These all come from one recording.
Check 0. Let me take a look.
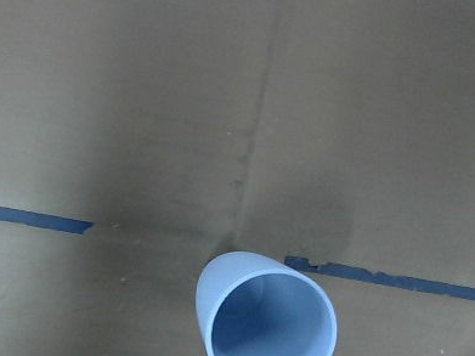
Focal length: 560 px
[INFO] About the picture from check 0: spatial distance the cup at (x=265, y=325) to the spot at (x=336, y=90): 7.2in
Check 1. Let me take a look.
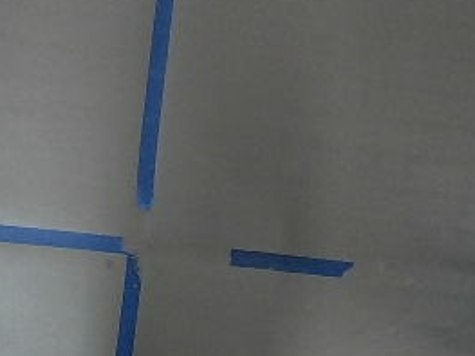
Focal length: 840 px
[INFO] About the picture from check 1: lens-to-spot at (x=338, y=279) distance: 20.2in
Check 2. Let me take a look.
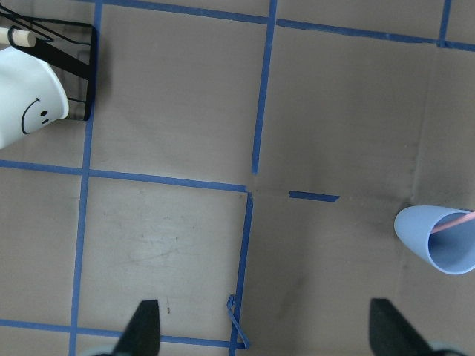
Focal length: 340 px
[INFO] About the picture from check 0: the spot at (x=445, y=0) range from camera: 17.4in
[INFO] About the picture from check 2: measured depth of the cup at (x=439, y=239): 19.1in
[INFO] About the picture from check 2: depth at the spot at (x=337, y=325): 20.6in
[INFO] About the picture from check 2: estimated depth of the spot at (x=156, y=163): 19.5in
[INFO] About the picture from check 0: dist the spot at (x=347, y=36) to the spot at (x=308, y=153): 3.6in
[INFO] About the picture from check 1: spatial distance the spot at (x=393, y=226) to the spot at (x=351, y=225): 1.0in
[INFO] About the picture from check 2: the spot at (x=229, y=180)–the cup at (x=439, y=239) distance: 12.1in
